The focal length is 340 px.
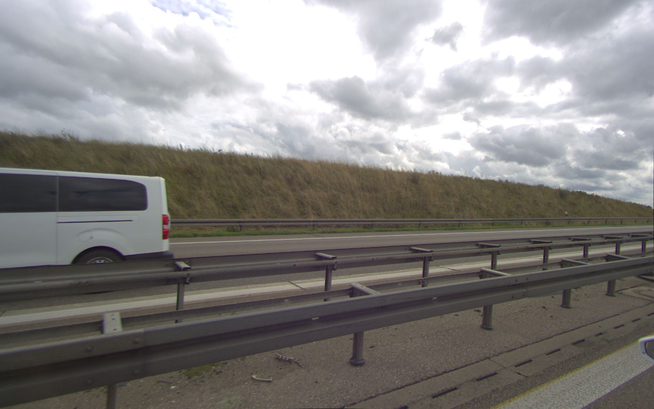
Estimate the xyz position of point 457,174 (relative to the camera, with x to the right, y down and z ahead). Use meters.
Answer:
(17.54, -4.30, 46.06)

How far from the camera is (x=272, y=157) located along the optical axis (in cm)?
3064

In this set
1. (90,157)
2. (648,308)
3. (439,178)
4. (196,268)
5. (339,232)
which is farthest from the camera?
(439,178)

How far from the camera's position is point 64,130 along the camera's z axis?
23.2 meters

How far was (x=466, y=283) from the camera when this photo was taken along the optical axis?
633 cm

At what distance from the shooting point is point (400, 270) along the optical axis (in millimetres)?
7443

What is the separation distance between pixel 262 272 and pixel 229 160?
24.9 meters

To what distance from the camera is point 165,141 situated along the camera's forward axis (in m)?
26.4

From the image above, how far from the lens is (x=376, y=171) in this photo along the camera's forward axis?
120 feet

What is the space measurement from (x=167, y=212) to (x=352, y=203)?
75.6ft

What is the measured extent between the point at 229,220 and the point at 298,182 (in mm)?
22581

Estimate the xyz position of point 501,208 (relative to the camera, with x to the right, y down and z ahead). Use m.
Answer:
(20.54, 0.16, 40.01)

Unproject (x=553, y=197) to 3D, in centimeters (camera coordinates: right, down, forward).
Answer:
(3408, -132, 5113)

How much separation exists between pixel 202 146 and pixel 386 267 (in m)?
25.2

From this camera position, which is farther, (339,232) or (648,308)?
(339,232)

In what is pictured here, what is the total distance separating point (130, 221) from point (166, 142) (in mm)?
24428

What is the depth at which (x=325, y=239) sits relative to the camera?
13.3m

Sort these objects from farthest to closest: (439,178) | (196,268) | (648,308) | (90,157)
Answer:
(439,178) → (90,157) → (648,308) → (196,268)

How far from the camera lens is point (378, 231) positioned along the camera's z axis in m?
17.6

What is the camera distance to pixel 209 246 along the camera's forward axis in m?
6.09

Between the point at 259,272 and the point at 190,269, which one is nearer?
the point at 190,269

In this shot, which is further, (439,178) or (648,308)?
(439,178)

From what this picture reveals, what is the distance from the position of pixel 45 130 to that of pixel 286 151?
59.5ft
